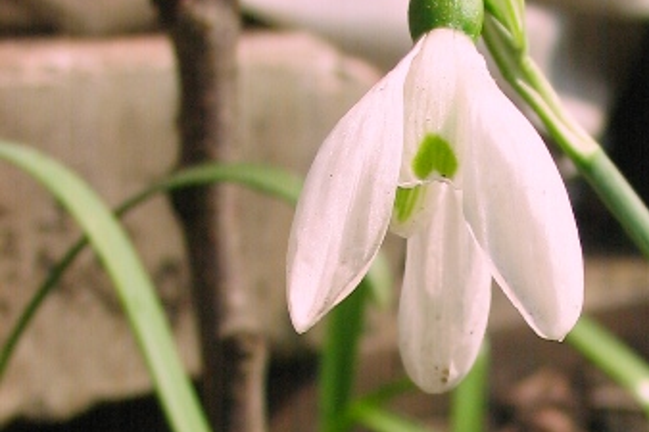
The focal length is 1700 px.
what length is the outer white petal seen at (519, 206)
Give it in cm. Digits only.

2.4

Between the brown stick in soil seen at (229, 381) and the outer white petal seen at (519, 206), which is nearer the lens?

outer white petal

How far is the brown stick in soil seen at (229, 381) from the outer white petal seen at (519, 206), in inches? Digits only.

2.7

